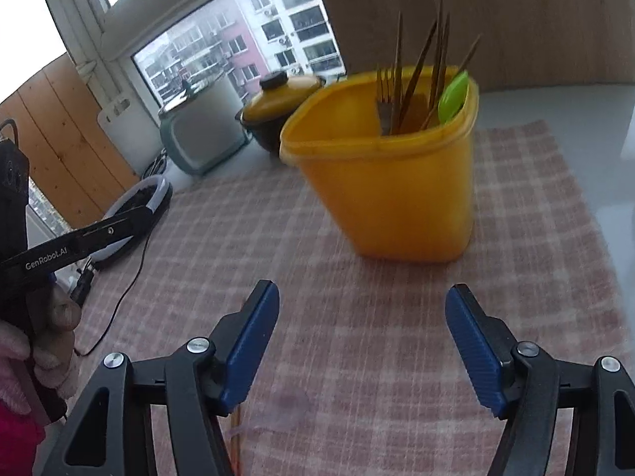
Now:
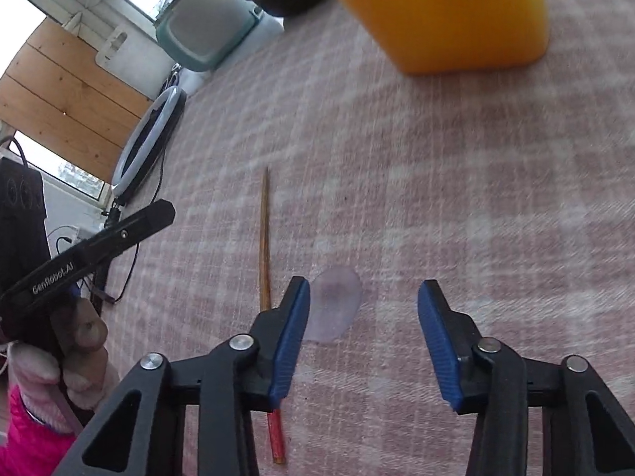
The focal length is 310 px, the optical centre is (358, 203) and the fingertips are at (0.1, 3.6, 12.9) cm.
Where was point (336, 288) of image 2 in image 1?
[291, 399]
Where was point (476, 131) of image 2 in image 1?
[398, 312]
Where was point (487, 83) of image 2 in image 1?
[414, 274]
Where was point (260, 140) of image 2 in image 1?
[240, 272]
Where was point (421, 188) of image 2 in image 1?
[354, 344]
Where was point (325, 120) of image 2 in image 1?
[294, 274]
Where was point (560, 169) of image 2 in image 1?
[448, 345]
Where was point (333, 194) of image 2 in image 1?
[294, 335]
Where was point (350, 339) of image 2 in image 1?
[297, 432]
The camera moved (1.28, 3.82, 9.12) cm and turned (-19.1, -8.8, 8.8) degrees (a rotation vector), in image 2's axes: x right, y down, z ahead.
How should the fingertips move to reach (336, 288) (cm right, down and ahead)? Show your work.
In image 1: (291, 399)
Lens distortion: too large to triangulate
Depth ~ 17.0 cm
Right of the camera = (x - centre x) * depth / focal length = (336 - 358) * 17.0 / 310 = -1.2 cm
Down from the camera = (y - centre y) * depth / focal length = (288 - 203) * 17.0 / 310 = 4.7 cm
Offset = (right, down, depth) - fingertips = (-1.2, 4.7, 17.0) - (0.1, 3.6, 12.9) = (-1.3, 1.1, 4.1) cm
If I closed now, would that point be between the fingertips? no
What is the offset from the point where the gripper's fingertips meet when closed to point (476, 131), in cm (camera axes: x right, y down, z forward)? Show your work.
In image 1: (398, 312)
Lens distortion: too large to triangulate
Depth ~ 16.3 cm
Right of the camera ~ 6.7 cm
Down from the camera ~ -4.1 cm
Offset = (right, down, depth) - fingertips = (6.7, -4.1, 16.3) - (0.1, 3.6, 12.9) = (6.6, -7.7, 3.4) cm
If I closed now, would that point be between the fingertips? no
